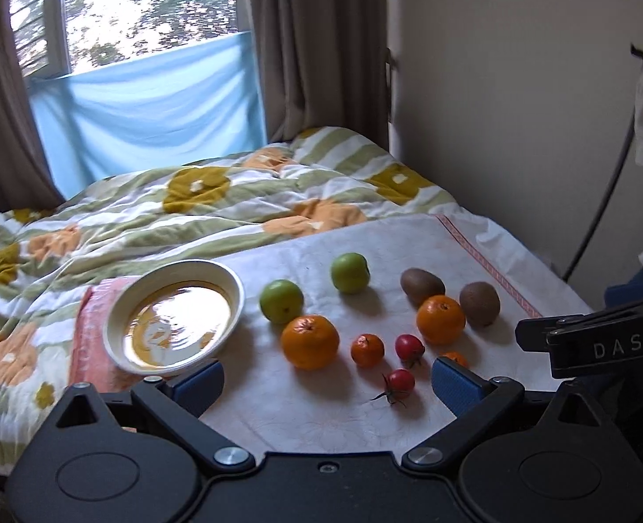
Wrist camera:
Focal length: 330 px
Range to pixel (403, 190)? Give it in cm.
102.4 centimeters.
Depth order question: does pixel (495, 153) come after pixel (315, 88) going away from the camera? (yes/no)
No.
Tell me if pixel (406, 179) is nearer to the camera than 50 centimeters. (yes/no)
No.
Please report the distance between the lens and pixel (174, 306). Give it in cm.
42.2 centimeters.
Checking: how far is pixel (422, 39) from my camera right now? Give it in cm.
109.8 centimeters.
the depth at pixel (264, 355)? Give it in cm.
36.2 centimeters.
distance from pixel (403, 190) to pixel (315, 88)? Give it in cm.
62.4 centimeters.
